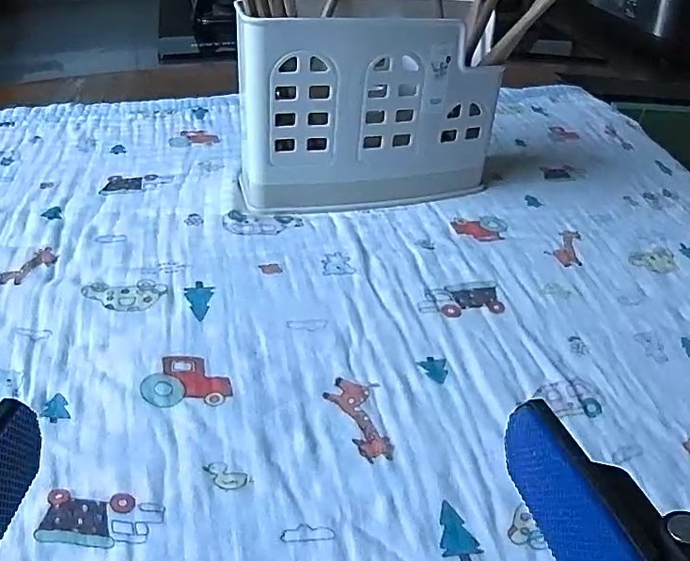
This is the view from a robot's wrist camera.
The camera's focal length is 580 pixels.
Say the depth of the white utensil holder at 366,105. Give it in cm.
38.0
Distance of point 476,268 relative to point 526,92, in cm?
38.7
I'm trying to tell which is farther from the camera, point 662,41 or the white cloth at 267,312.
point 662,41
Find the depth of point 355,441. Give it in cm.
27.1
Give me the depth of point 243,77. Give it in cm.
36.2
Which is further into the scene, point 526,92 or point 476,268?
point 526,92
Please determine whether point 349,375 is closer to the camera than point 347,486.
nope
